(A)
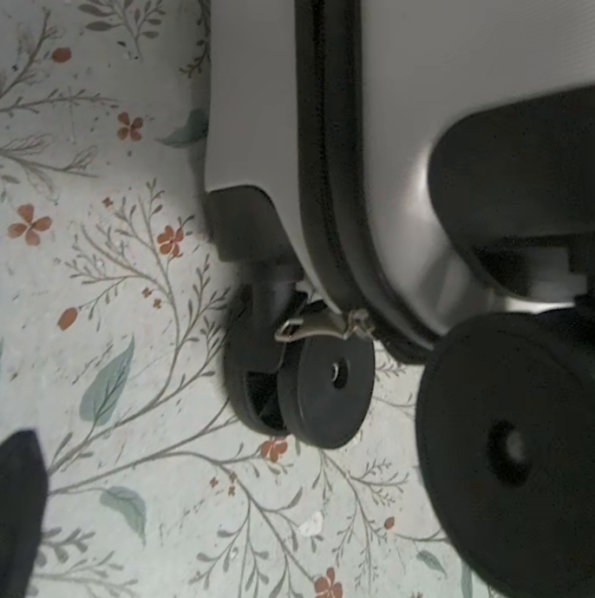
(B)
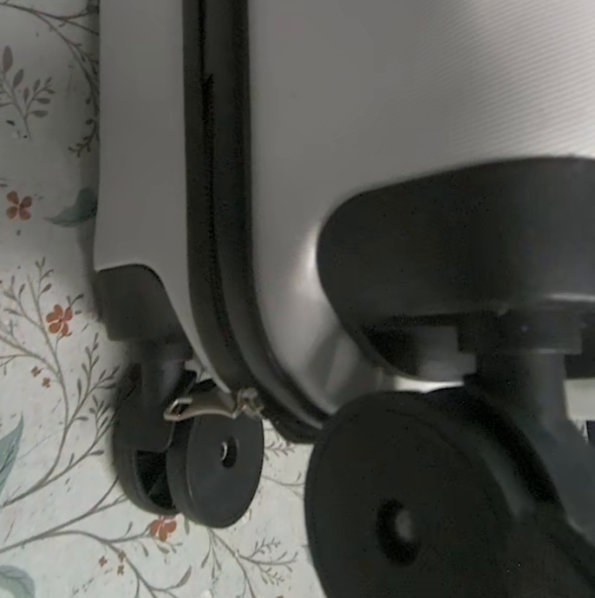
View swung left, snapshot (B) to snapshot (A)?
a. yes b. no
a
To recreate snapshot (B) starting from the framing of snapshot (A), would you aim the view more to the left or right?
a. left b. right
b
